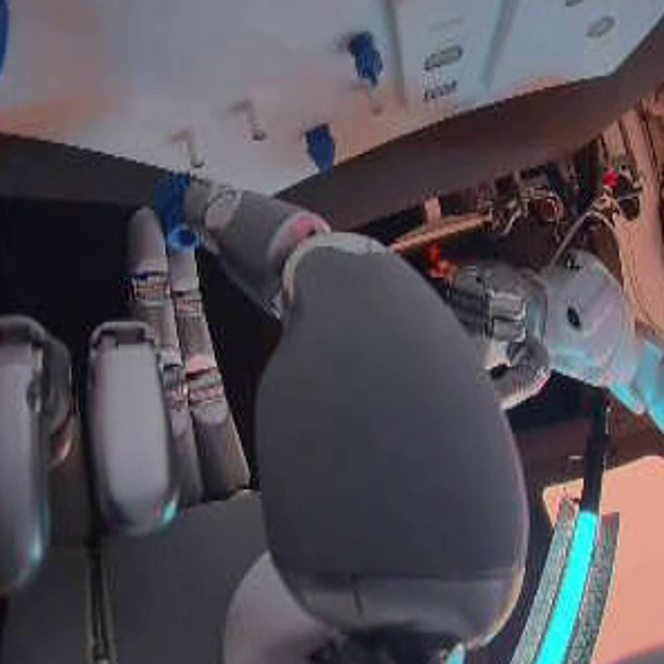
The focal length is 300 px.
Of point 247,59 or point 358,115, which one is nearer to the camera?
point 247,59

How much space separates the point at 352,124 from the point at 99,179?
0.194 metres

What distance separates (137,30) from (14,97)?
59 mm

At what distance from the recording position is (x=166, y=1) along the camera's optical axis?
0.070 m

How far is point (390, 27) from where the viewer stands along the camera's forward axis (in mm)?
126

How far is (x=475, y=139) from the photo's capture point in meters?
0.320

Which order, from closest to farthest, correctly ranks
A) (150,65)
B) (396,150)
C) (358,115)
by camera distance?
(150,65)
(358,115)
(396,150)

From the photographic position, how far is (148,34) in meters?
0.078

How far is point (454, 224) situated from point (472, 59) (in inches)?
55.76

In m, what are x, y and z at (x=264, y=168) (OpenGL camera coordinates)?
(-0.055, 0.115, -0.244)

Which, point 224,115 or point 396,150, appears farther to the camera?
point 396,150

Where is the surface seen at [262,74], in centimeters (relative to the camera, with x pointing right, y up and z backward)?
(-3.1, 10.8, -13.2)

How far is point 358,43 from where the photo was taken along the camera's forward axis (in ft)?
0.428

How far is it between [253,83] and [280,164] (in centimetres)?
11.3

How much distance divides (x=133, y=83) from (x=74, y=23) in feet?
0.139

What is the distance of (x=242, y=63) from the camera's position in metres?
0.118

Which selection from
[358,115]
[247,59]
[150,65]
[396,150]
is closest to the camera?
[150,65]

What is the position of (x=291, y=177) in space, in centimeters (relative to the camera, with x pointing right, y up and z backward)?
(-3.6, 12.4, -28.6)

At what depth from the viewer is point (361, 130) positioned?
9.21 inches

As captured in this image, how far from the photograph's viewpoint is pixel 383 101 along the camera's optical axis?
198 millimetres

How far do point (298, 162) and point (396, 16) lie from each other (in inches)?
6.27

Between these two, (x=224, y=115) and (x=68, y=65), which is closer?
(x=68, y=65)

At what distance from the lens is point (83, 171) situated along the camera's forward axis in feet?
0.454
